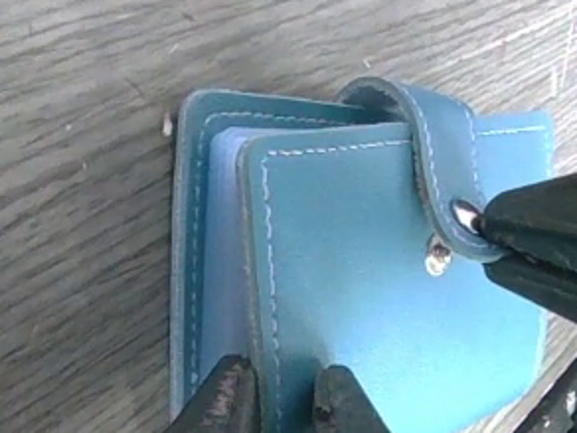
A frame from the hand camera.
how far away is the spot at (16,430) from the spot at (172,30)
(Unit: cm) Leave out the unit.
7.2
For my depth test, please say which of the spot at (321,103) and the spot at (415,48) is the farther object.
spot at (415,48)
So how much further back is the spot at (168,26) than the spot at (10,165), then? (Unit: cm) Leave out the unit.
2.2
Which is closest to the camera between the spot at (172,30) and the spot at (16,430)?
spot at (16,430)
What depth would a depth sensor at the camera report for the spot at (60,186)? (Unit: cm) Leave out the unit.
13.4
